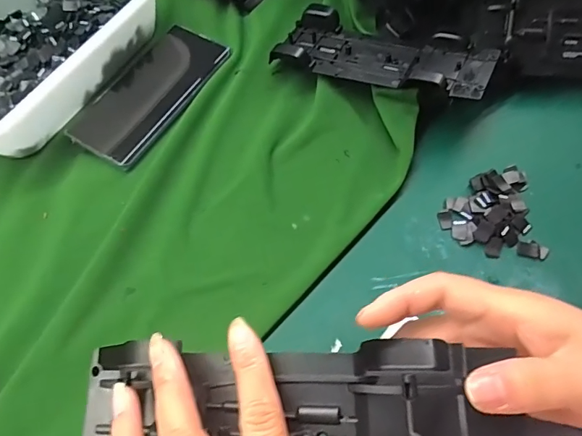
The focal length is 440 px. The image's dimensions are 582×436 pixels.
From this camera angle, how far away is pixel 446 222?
34.6 centimetres

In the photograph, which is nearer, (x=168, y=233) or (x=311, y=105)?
(x=168, y=233)

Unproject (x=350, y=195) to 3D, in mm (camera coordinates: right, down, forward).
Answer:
(49, -18, 356)

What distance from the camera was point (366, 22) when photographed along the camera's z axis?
435 millimetres

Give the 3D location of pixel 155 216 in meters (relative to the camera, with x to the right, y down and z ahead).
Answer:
(-0.108, -0.001, 0.350)

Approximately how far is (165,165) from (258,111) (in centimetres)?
9.4

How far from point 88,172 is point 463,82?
12.57 inches

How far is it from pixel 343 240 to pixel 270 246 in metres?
0.057

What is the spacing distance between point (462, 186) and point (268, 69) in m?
0.208

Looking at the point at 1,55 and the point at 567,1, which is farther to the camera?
the point at 1,55

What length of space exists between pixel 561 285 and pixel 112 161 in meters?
0.369

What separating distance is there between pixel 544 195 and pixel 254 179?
0.236 metres

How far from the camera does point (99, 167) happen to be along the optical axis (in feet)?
1.237

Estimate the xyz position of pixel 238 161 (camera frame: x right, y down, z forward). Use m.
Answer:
(-0.045, -0.048, 0.372)

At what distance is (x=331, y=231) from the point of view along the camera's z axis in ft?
1.124

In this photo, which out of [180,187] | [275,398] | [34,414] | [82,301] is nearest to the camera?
[275,398]

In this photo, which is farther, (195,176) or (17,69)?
(17,69)

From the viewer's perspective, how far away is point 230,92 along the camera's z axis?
40.1 cm

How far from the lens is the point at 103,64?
393 mm

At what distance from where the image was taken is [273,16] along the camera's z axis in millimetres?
451

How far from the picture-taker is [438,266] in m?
0.331

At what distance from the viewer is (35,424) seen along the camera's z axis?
0.288m

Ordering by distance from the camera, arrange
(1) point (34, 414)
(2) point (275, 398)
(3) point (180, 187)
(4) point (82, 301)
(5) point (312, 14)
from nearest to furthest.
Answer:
(2) point (275, 398) < (1) point (34, 414) < (4) point (82, 301) < (3) point (180, 187) < (5) point (312, 14)
